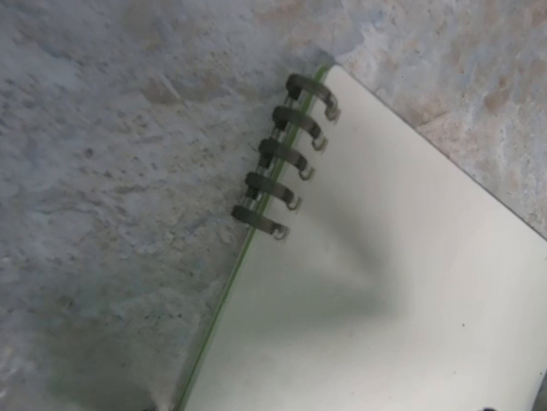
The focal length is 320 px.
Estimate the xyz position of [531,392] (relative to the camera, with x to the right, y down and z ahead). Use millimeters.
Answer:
(155, 104, 160)

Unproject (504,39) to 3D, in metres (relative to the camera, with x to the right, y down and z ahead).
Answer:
(0.100, -0.067, 0.133)

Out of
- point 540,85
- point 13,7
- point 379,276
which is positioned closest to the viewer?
point 13,7

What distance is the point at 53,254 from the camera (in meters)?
0.087

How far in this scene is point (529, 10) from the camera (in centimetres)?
13.6

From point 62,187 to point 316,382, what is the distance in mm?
99

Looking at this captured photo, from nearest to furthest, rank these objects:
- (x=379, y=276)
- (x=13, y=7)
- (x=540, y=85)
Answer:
(x=13, y=7) → (x=379, y=276) → (x=540, y=85)

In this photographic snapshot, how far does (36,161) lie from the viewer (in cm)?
8.6

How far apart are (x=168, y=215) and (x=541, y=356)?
0.707ft

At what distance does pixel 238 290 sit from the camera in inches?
4.03

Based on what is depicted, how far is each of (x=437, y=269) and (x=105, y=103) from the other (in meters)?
0.130

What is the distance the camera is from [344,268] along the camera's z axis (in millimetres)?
114

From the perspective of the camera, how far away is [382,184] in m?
0.118

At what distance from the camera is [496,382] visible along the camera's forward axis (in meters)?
0.147

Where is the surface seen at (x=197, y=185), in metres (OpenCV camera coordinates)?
(-0.021, -0.005, 0.097)

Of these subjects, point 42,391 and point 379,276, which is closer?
point 42,391

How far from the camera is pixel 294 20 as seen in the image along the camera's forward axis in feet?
0.342

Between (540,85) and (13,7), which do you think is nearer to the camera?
(13,7)

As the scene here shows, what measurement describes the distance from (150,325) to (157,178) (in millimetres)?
39

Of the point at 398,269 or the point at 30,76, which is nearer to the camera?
the point at 30,76

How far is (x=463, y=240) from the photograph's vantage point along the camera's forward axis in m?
0.133

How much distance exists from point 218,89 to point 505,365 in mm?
187
